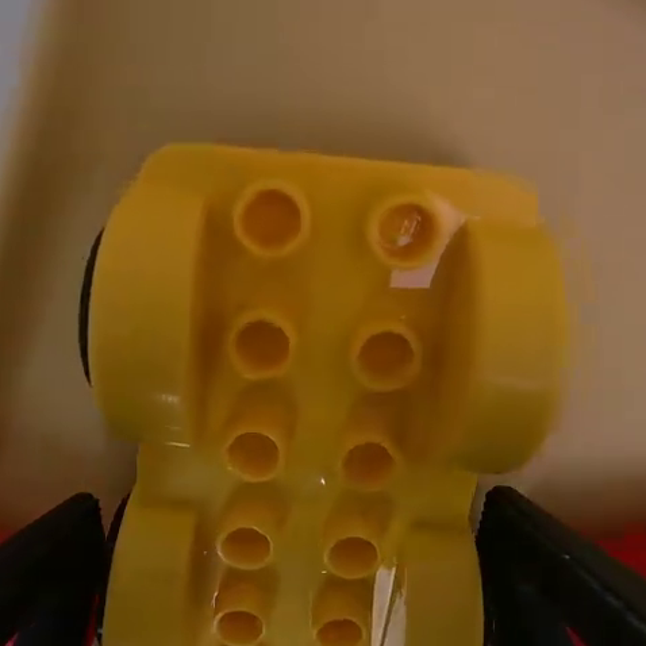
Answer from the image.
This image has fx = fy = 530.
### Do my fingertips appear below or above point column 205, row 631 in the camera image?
above

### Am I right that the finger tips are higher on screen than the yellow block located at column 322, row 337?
no

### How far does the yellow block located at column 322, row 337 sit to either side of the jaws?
0.004 meters right

